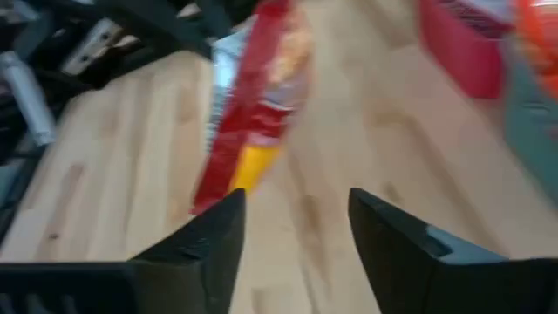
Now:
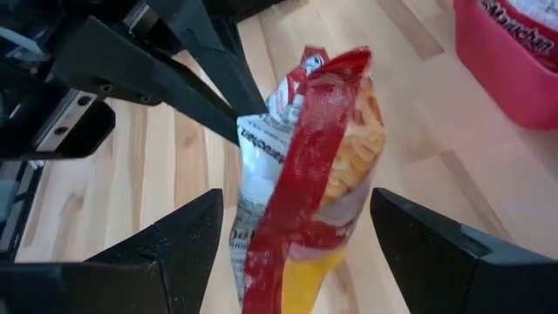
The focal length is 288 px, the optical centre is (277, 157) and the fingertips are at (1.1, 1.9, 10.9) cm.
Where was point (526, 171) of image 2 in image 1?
[471, 130]
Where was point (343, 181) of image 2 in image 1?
[283, 71]
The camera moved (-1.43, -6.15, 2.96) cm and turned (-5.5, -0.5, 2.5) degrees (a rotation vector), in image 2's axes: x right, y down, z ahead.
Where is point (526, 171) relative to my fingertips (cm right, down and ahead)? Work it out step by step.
Match in image 1: (471, 130)
Lens distortion: small
With the camera's turn undone = (471, 130) rotated by (5.5, 0.5, -2.5) degrees = (476, 93)
Shift in y = 93 - 171 = -78 px
Pixels from centre = 93 - 157 = -64 px
Depth = (focal length · move down - pixels from centre · move ahead) / shift = (288 · (-6.15) - (-64) · 2.96) / (-78) = (-1771.2 - (-189.44)) / (-78) = -1581.76 / (-78) = 20.3 cm
Right of the camera ≈ 17.8 cm
Down from the camera ≈ 1.0 cm
Offset = (right, down, depth) - fingertips = (17.8, 1.0, 20.3) - (1.1, 1.9, 10.9) = (16.7, -0.9, 9.4) cm
Between the fingers? no
